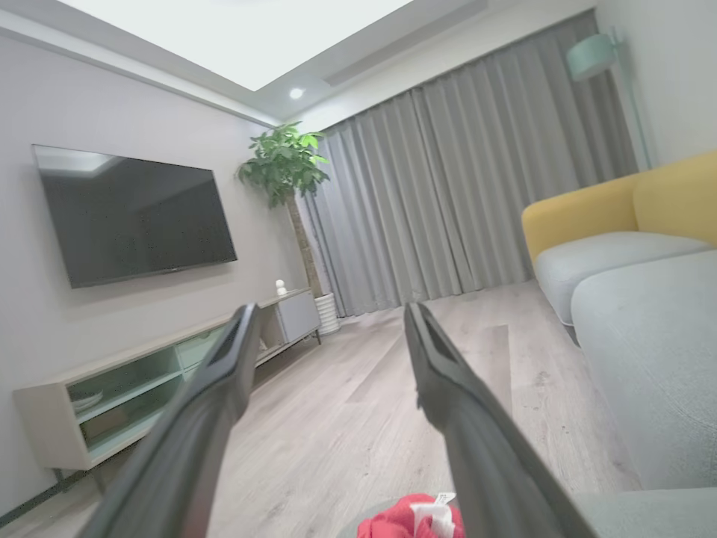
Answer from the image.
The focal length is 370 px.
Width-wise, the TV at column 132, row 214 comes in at 2.3ft.
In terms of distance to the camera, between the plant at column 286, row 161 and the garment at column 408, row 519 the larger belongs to the plant.
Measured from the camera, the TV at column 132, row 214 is 6.8ft away.
